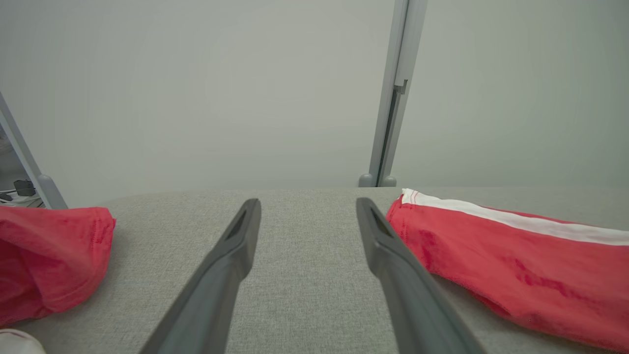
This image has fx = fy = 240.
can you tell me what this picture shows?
two dark grey gripper fingers reach over a grey fabric-like surface with red cloth on the left and right, and there are pale panels and metal posts behind.

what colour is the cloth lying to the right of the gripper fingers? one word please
red

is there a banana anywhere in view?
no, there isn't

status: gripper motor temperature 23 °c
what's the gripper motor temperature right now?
the gripper motor is at 23 °c.

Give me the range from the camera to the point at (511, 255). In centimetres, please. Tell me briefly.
About 22.8 cm from the camera.

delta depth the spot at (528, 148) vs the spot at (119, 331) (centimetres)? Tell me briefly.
Roughly 50.0 cm.

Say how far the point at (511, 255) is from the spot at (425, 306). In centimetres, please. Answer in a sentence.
I'd say 24.0 cm.

